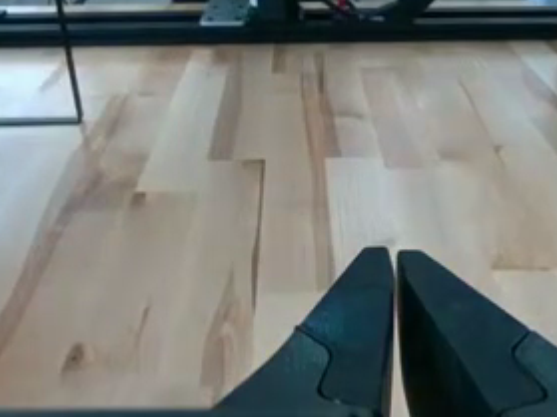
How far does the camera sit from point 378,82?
610 millimetres

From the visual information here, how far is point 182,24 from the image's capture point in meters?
0.740

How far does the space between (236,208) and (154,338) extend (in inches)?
4.82

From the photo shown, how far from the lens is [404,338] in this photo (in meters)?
0.092

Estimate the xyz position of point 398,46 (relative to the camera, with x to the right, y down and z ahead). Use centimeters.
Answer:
(13.4, -18.1, 70.3)

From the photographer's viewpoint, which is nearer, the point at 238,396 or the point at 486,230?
the point at 238,396

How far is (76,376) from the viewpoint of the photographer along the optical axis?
1.025 ft

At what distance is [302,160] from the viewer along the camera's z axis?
483 millimetres

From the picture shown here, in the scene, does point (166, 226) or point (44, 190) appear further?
point (44, 190)

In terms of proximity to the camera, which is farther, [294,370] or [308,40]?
[308,40]

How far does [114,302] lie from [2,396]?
71 millimetres

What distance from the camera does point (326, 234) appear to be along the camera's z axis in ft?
1.311

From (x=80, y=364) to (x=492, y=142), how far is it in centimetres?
34.1

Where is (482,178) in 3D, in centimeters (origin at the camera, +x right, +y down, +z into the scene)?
(14.5, -2.1, 44.9)

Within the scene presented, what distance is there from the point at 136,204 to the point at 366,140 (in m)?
0.185

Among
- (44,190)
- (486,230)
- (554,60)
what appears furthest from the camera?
(554,60)

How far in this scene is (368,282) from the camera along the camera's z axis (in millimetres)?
91

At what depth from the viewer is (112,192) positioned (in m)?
0.453

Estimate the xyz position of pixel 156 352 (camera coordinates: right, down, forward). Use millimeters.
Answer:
(-57, 68, 322)

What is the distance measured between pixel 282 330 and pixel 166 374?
0.059 m

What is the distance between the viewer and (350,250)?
1.260 ft

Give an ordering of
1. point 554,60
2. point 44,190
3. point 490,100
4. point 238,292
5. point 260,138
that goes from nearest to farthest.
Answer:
point 238,292 < point 44,190 < point 260,138 < point 490,100 < point 554,60

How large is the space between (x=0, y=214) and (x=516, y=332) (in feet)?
1.369
